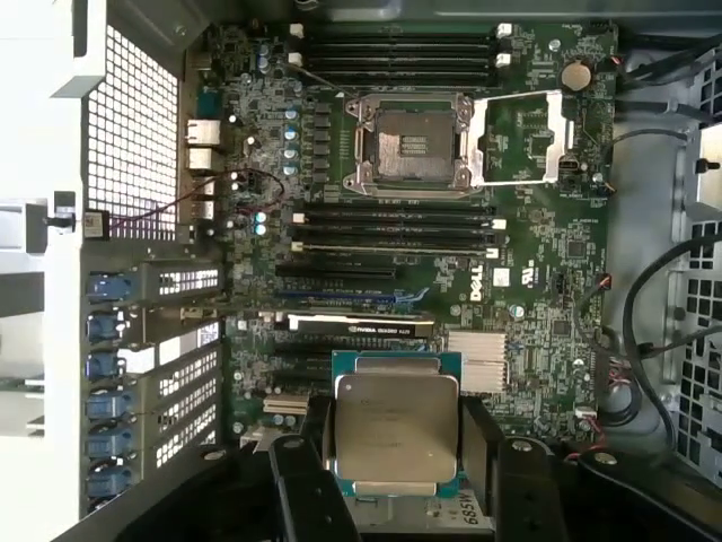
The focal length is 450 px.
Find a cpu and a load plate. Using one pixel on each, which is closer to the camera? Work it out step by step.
Cpu: pixel (395, 426), depth ≈ 15.6 cm
Load plate: pixel (521, 139), depth ≈ 32.5 cm
Depths: 15.6 < 32.5
Closer to the camera: cpu
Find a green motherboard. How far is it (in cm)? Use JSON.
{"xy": [543, 294], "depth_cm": 33.1}
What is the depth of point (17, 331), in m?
0.38
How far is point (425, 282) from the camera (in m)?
0.34
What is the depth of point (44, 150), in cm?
37.8
